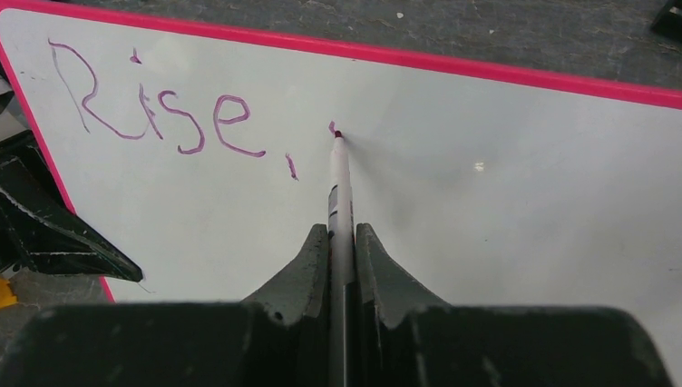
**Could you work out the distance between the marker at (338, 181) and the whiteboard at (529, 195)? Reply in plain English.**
Roughly 3.5 in.

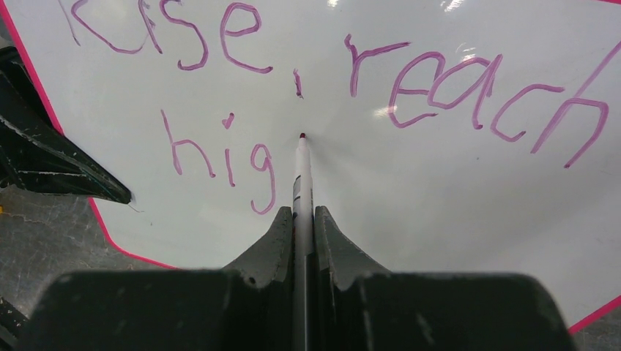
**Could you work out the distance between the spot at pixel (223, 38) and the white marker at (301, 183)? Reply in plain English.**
Roughly 3.4 in.

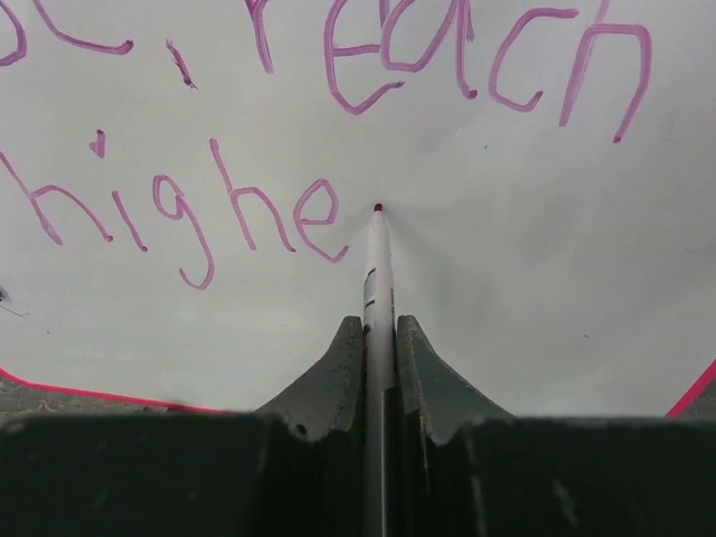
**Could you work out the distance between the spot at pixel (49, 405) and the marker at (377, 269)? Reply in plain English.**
Roughly 12.4 in.

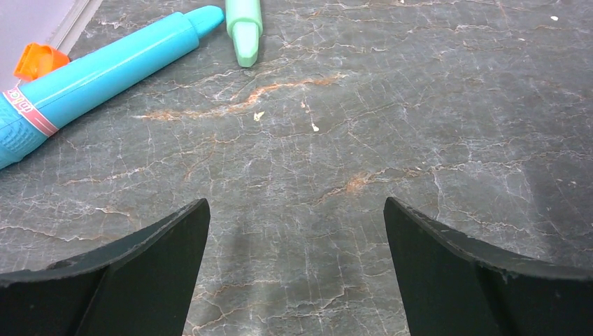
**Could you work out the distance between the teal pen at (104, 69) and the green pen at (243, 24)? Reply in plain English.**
Roughly 4.6 in.

